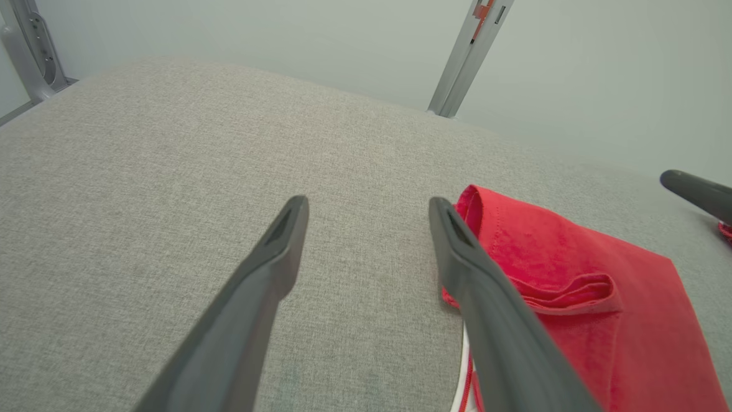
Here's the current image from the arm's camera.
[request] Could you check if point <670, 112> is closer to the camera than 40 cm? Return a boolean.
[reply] False
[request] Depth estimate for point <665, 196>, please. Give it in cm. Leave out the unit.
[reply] 46.7
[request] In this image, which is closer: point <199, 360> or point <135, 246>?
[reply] point <199, 360>
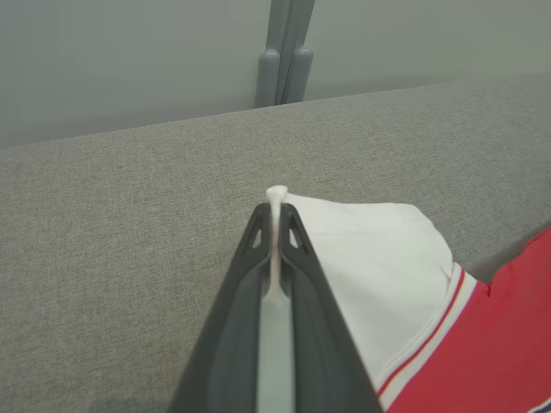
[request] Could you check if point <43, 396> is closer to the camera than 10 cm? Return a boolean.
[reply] False
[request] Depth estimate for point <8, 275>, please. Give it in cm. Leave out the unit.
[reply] 16.2
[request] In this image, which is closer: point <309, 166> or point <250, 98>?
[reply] point <309, 166>
